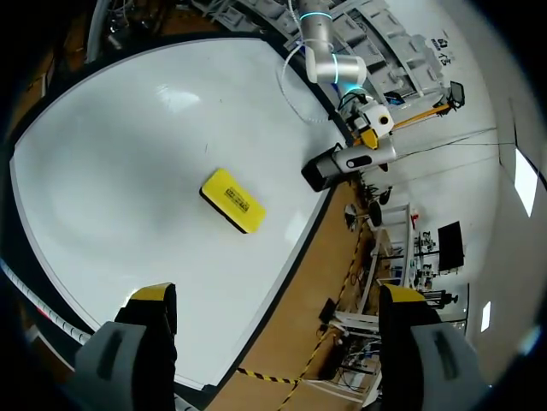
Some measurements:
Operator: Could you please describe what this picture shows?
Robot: A wide-angle view from a gripper shows a yellow eraser lying on a white tabletop, with a robot arm and a cluttered workspace beyond it.
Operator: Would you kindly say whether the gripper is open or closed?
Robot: The gripper is open, with its two fingers wide apart.
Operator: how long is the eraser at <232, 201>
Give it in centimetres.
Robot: 11.2
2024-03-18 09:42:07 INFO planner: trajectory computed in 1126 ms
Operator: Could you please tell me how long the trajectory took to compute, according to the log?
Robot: 1126 ms
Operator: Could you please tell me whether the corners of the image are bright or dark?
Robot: Mostly dark
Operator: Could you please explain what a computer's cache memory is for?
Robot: Cache memory keeps frequently used data close to the processor so that it can be accessed more quickly.
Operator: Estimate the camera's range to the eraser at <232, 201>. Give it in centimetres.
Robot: 27.0
